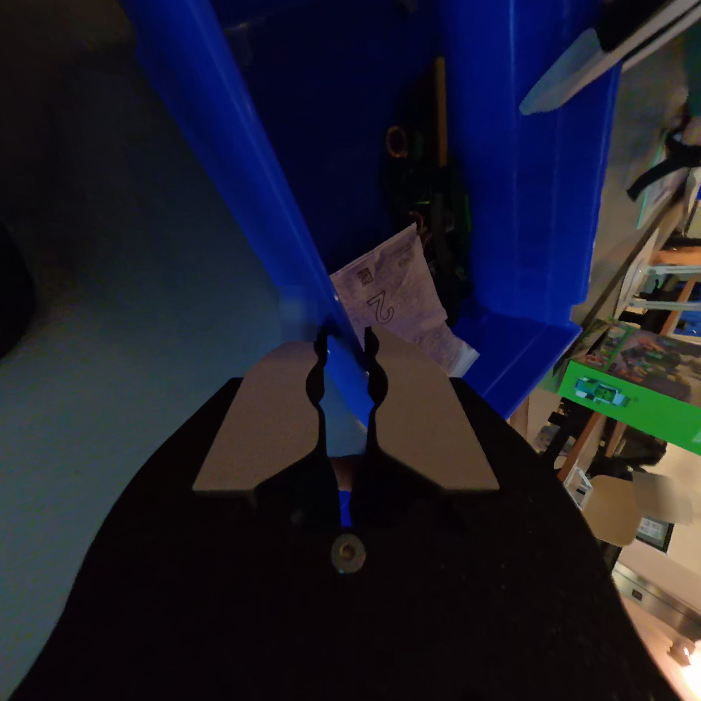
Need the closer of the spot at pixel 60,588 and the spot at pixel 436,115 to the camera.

The spot at pixel 60,588 is in front.

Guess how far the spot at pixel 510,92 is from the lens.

7.4 inches.

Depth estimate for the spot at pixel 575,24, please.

About 5.8 inches from the camera.

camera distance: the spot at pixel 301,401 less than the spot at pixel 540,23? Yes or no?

yes

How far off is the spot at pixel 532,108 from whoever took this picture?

7.0 inches, roughly.

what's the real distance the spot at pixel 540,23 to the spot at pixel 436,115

Somewhere around 2.6 inches.

